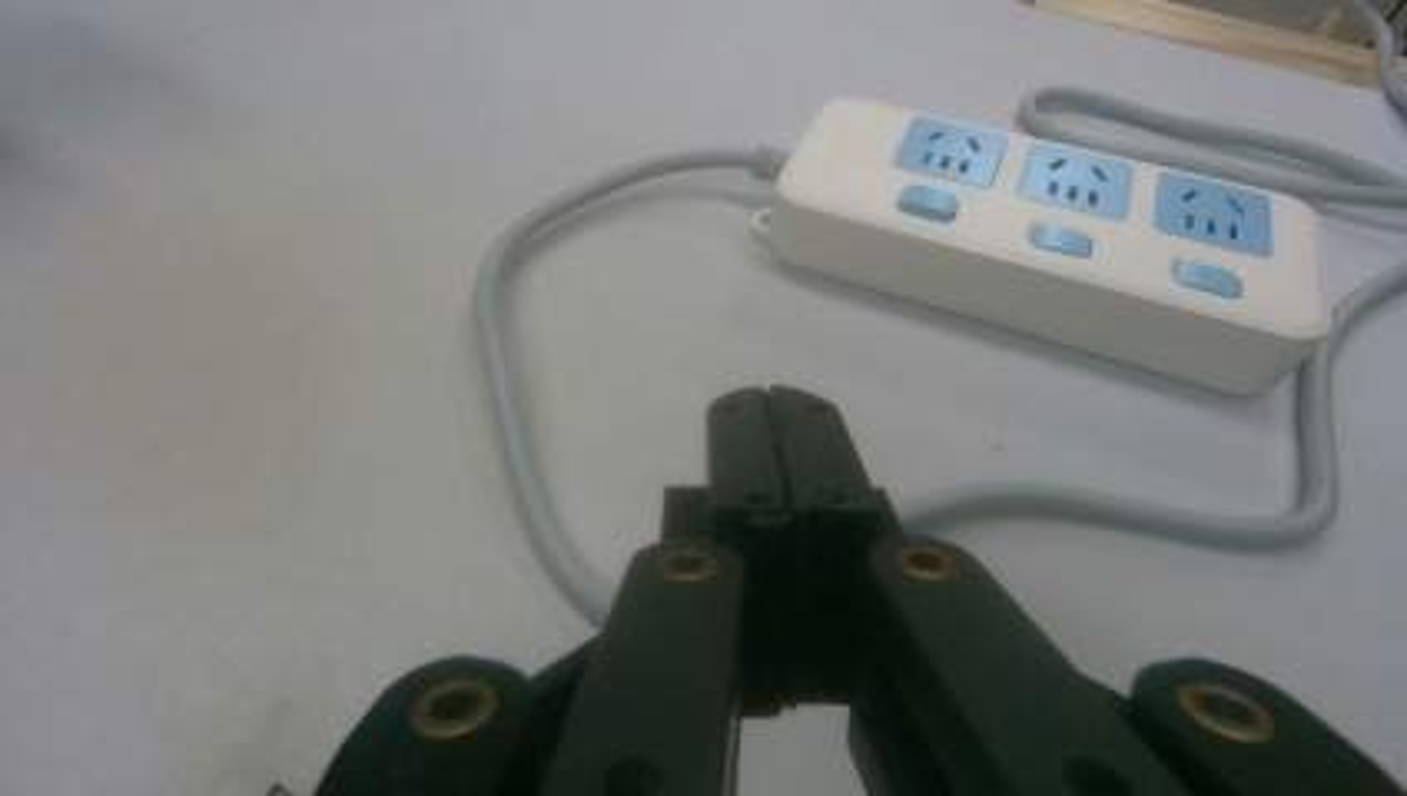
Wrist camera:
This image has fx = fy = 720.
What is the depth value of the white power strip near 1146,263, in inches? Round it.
8 in or so.
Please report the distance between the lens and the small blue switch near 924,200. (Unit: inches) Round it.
It's 9 in away.
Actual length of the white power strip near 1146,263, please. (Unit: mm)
163 mm end to end.
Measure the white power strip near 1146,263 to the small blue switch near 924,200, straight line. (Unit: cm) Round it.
~7 cm
